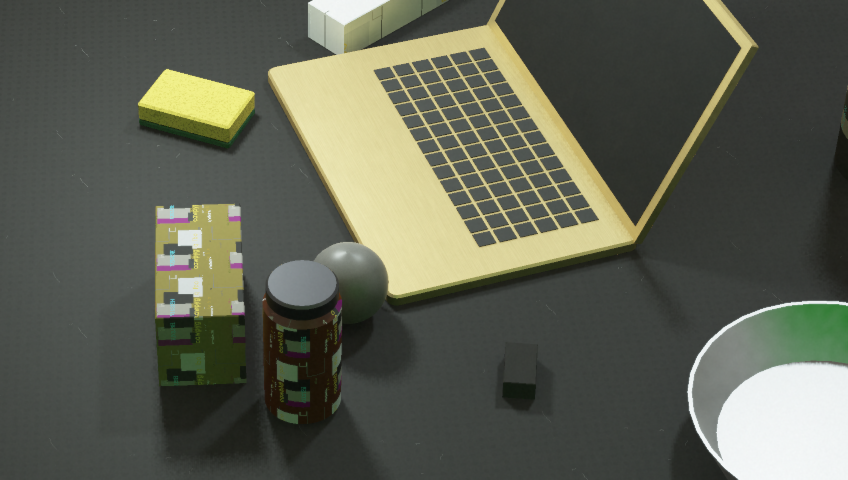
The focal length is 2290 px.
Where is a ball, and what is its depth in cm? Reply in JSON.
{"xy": [357, 279], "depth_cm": 183.8}
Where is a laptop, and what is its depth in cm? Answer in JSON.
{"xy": [515, 134], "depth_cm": 205.9}
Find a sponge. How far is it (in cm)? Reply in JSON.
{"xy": [196, 108], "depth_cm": 205.2}
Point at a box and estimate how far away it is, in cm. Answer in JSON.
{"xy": [199, 295], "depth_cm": 179.2}
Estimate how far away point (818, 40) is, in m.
2.204
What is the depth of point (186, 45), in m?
2.166
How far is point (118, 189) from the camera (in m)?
2.003
